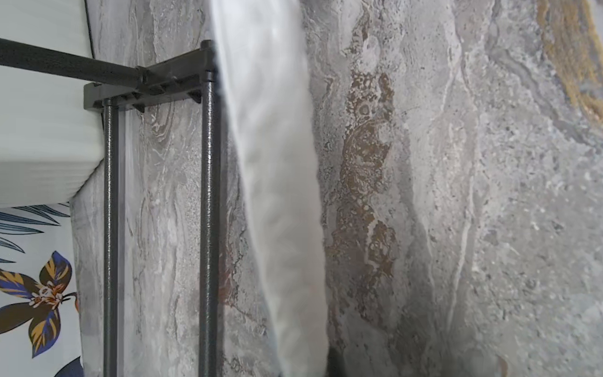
How far into the scene is point (439, 370), counting from the camera, in mm? No need to be exact.
Answer:
approximately 136 mm
How far into the scene is point (103, 356), counting from the camera, in mm? No need to be exact.
Answer:
approximately 379 mm
How far into the scene is point (376, 178), counting from the camera, in mm? No need to be exact.
Answer:
approximately 155 mm
How far into the scene is point (422, 2), counting from the camera, in mm? No need to be exact.
Answer:
approximately 139 mm
How far into the scene is point (537, 41), counting from the camera, in mm? No need to be exact.
Answer:
approximately 112 mm
How far into the scene is point (512, 110), counting from the camera, in mm? No need to be exact.
Answer:
approximately 117 mm
Where along the depth axis is point (147, 74), counting from the camera, in mm? No need to be exact.
Answer:
approximately 268 mm
